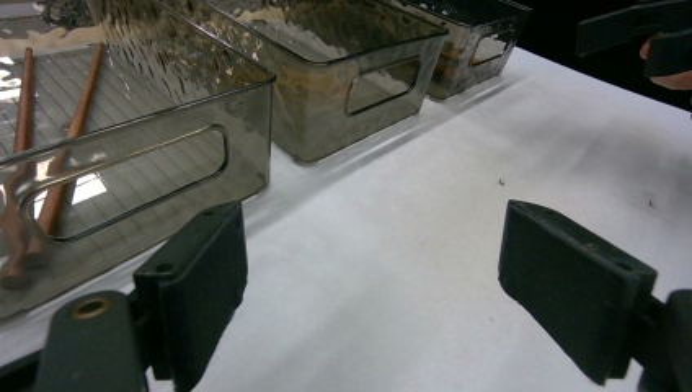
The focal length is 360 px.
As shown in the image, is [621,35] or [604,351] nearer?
[604,351]

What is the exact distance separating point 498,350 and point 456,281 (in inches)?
1.61

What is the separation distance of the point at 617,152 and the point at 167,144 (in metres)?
0.395

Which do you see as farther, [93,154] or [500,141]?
[500,141]

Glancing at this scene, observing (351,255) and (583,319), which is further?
(351,255)

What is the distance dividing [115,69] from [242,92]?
214 mm

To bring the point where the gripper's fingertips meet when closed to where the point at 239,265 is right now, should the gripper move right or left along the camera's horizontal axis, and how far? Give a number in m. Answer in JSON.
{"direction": "left", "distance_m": 0.038}

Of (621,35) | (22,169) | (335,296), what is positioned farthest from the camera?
(621,35)

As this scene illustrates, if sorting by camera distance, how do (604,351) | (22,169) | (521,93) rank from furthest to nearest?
1. (521,93)
2. (22,169)
3. (604,351)

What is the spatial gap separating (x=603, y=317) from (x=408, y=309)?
0.402 feet

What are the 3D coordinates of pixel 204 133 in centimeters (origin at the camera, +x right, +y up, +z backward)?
(-6.6, 3.0, -16.6)

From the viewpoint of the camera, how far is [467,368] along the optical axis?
0.165 metres

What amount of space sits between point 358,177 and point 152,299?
20.0cm

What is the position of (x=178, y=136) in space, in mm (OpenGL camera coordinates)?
(-75, 27, -157)

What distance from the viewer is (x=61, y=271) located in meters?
0.152

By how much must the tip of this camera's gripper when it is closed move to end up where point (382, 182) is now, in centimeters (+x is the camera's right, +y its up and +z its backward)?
(1.7, 1.8, -14.4)

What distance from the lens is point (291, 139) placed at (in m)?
0.249

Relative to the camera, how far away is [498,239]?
9.16 inches

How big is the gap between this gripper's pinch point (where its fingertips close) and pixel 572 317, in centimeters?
5.8

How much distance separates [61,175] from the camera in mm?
129

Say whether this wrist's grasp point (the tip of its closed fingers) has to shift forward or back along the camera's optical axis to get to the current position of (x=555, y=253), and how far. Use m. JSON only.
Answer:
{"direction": "back", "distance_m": 0.036}

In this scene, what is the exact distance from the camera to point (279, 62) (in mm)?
218

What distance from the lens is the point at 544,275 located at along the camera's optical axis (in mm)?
81

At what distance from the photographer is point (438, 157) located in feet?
0.957

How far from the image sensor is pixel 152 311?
0.065 metres

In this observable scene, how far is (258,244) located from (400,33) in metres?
0.234

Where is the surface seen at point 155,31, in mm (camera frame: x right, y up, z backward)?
(-138, 119, -255)
